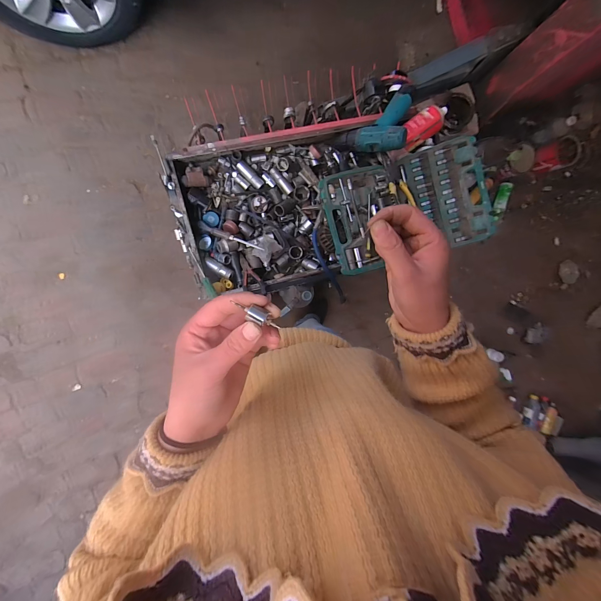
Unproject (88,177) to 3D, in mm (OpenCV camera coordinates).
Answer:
(-955, -553, 1245)

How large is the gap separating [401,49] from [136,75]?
1234mm

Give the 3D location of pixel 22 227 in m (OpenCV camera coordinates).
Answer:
(-1.228, -0.322, 1.221)

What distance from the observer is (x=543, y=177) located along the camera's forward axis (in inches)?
52.33

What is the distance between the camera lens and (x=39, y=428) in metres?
1.273

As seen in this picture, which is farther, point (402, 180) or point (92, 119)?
point (92, 119)

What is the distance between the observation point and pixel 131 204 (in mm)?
1273

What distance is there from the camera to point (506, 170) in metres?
1.277

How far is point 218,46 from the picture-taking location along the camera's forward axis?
1248mm

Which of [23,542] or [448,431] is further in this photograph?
[23,542]

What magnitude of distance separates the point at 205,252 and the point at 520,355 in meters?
1.879

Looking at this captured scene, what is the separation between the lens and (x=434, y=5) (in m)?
1.259

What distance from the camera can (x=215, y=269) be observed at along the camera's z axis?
0.680m

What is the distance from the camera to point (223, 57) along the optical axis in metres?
1.270

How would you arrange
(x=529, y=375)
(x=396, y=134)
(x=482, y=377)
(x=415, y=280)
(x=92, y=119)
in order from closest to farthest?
(x=415, y=280)
(x=482, y=377)
(x=396, y=134)
(x=92, y=119)
(x=529, y=375)

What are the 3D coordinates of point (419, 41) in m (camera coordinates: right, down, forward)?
(0.557, -1.212, 1.294)

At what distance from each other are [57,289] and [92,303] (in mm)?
161

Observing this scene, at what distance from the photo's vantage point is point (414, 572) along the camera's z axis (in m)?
0.148

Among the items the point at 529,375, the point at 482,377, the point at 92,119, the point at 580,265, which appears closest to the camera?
the point at 482,377

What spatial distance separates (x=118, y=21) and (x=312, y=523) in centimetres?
173.4

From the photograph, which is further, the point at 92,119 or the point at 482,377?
the point at 92,119

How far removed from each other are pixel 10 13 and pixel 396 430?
183.3cm

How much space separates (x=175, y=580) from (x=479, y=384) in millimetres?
299
